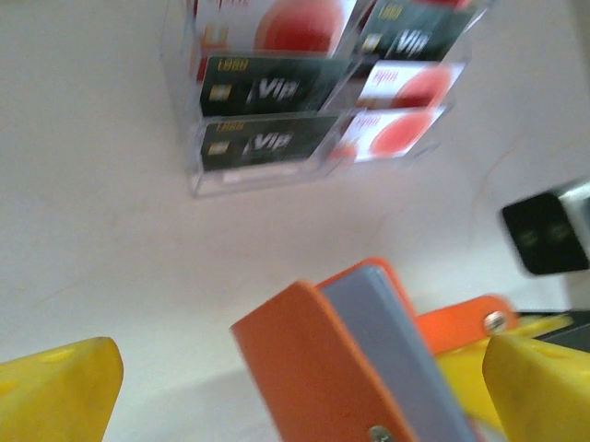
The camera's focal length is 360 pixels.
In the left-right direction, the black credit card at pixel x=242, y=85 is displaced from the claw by 3 cm left.
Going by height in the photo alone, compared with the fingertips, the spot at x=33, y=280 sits higher.
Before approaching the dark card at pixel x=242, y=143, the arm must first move 3 cm left and 2 cm up.
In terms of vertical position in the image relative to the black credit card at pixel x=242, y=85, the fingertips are further down.
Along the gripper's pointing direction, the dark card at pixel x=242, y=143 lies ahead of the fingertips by 15 cm.
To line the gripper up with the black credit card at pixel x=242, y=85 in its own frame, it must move 5 cm up.
